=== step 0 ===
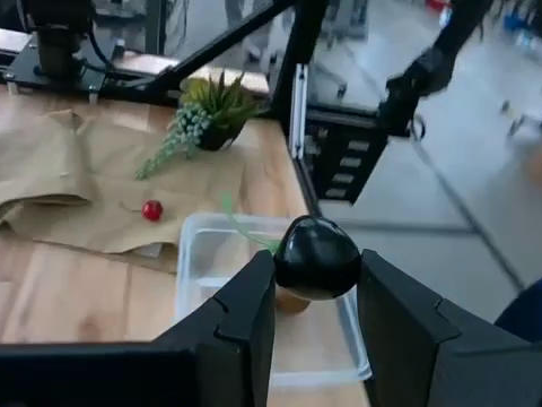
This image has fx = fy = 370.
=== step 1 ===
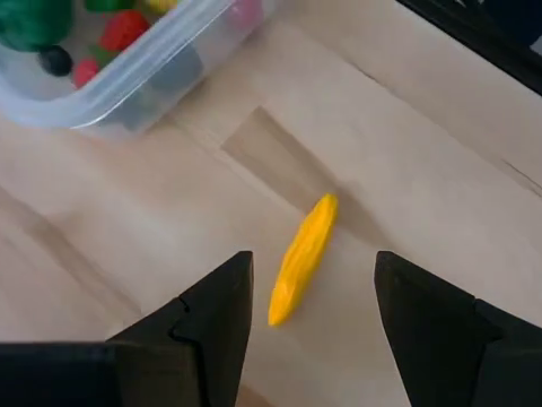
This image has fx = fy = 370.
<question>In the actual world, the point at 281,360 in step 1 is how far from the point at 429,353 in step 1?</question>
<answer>10.7 cm</answer>
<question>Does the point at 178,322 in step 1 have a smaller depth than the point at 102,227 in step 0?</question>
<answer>yes</answer>
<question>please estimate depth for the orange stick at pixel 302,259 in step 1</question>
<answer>16.8 cm</answer>
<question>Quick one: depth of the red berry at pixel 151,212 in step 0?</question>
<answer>43.0 cm</answer>
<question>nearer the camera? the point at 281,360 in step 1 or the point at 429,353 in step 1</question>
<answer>the point at 429,353 in step 1</answer>
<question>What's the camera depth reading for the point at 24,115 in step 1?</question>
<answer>13.3 cm</answer>
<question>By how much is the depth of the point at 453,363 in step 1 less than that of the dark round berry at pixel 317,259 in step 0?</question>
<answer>3.4 cm</answer>
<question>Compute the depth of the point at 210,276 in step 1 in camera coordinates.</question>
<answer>8.7 cm</answer>
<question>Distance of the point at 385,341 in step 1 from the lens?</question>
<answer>16.9 cm</answer>
